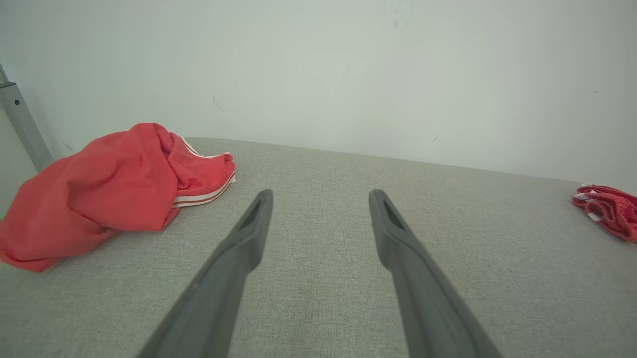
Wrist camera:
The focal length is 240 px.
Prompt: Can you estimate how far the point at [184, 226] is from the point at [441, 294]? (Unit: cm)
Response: 26.8 cm

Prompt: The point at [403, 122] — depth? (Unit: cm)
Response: 61.0 cm

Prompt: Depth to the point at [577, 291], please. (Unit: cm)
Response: 25.0 cm

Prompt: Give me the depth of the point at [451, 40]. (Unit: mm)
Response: 520 mm

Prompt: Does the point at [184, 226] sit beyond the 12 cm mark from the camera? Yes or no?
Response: yes

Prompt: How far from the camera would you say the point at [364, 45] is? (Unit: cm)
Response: 52.5 cm

